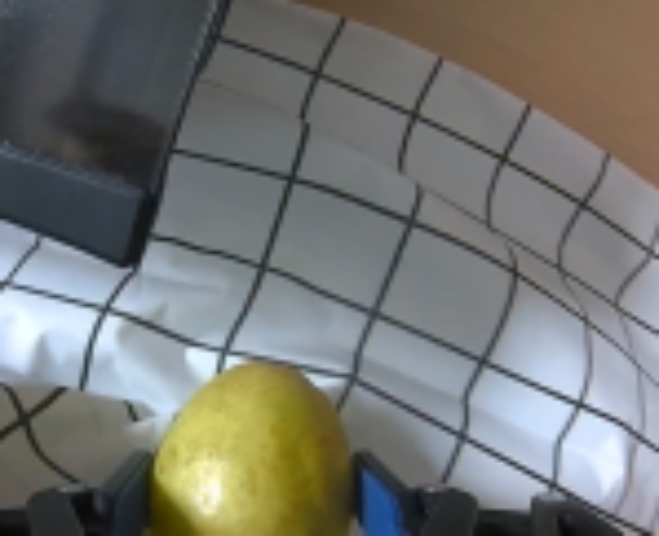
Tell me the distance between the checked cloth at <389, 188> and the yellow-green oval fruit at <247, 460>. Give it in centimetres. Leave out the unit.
12.1
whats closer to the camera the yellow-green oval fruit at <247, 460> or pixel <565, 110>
yellow-green oval fruit at <247, 460>
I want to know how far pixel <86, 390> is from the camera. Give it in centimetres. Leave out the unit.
16.4
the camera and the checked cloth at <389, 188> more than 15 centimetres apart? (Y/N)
Y
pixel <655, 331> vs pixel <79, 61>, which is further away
pixel <655, 331>
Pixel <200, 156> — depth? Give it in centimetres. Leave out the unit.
19.4
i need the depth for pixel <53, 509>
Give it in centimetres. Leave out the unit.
7.8
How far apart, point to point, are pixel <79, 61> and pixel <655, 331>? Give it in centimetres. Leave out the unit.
29.7
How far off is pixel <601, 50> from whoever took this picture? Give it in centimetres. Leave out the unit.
22.0
